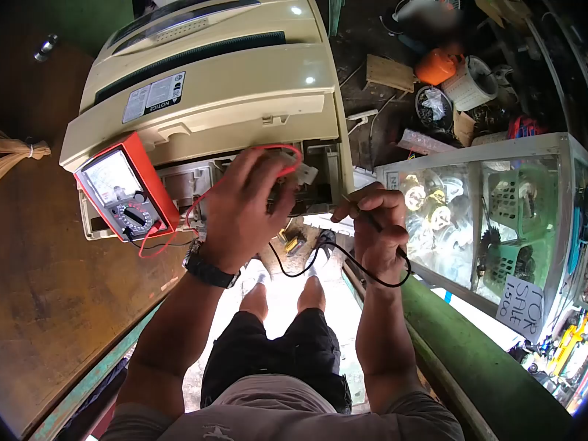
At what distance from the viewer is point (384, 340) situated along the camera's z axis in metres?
0.30

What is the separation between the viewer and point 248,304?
0.90 metres

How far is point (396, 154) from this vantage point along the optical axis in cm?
123.6

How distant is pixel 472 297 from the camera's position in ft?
1.43

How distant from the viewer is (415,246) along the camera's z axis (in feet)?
3.11

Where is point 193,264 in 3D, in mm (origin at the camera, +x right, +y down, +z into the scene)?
(-120, 53, 248)

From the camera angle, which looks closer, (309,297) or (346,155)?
(346,155)

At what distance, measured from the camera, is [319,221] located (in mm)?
1215

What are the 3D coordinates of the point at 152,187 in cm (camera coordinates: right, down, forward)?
(-19.0, -4.4, 26.0)

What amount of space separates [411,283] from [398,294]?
1.988 feet

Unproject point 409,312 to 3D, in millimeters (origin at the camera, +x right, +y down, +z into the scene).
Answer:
(347, 275, 576)

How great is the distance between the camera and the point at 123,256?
0.58 m

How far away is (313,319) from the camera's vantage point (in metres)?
0.72

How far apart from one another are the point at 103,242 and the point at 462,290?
40.98 inches

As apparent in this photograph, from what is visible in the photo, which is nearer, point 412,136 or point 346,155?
point 346,155

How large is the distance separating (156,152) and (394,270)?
13.98 inches

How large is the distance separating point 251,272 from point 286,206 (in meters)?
1.02

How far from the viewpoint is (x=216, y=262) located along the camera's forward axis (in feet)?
0.81

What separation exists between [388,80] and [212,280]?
1.24 m

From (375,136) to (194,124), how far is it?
3.595 feet
